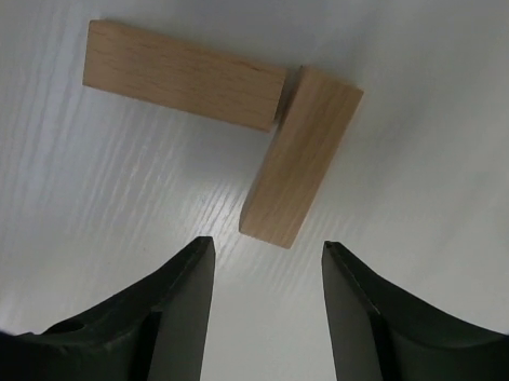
The real width of the wood block at x=137, y=64 is roughly 25 mm.
The longest visible dimension of the wood block at x=137, y=64 is 73 mm.
The wood block at x=137, y=64 is at a depth of 158 mm.
